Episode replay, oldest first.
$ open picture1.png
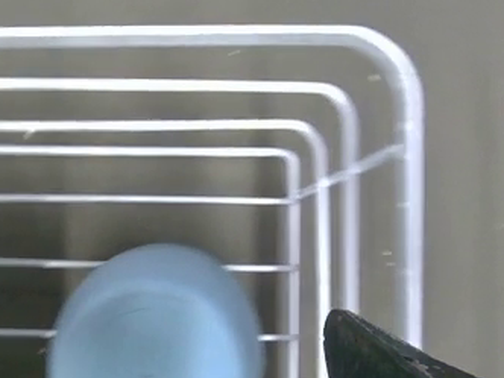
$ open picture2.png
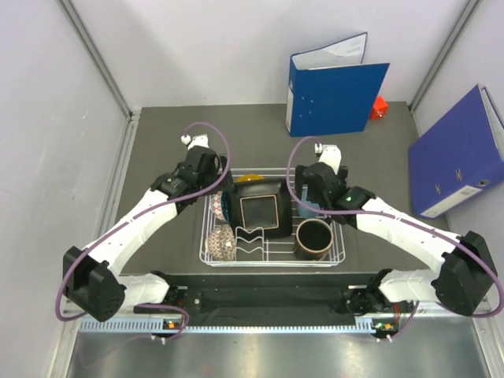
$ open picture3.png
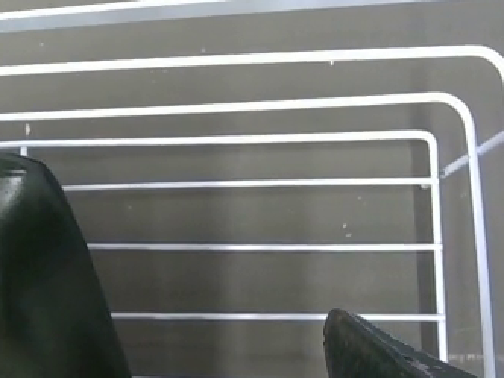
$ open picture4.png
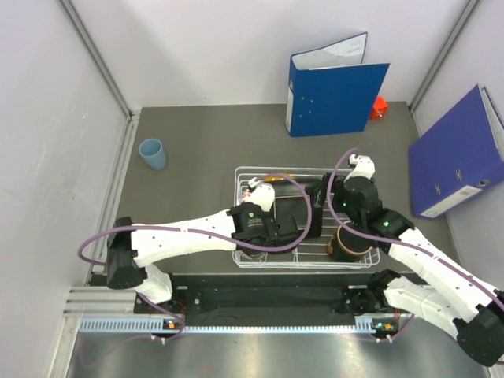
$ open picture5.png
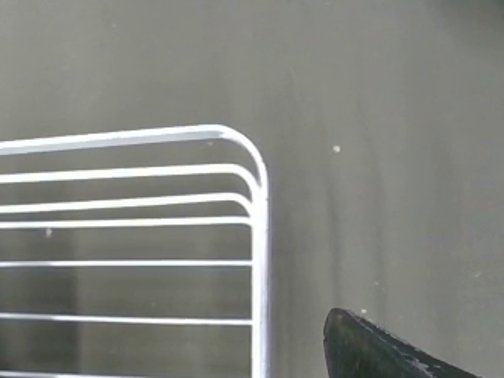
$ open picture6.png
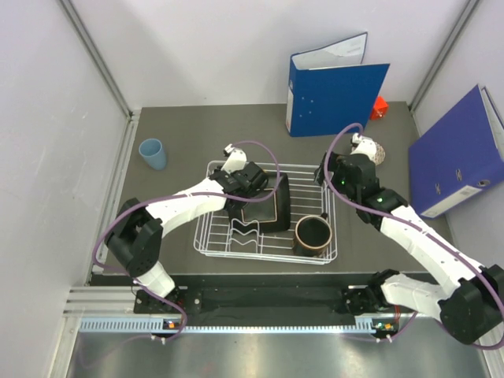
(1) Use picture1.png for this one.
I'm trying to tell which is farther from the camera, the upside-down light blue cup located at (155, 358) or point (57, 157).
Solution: point (57, 157)
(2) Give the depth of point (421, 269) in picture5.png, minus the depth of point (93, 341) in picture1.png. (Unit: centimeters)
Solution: 14.8
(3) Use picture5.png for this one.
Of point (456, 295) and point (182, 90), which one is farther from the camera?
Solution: point (182, 90)
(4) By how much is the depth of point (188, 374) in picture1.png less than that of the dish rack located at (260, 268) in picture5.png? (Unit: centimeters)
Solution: 15.8
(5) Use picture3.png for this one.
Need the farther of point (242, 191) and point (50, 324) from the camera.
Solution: point (242, 191)
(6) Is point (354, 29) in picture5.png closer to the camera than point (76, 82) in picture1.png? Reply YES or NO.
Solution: NO
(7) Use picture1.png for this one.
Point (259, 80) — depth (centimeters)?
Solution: 29.6
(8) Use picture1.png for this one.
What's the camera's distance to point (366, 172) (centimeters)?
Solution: 29.4
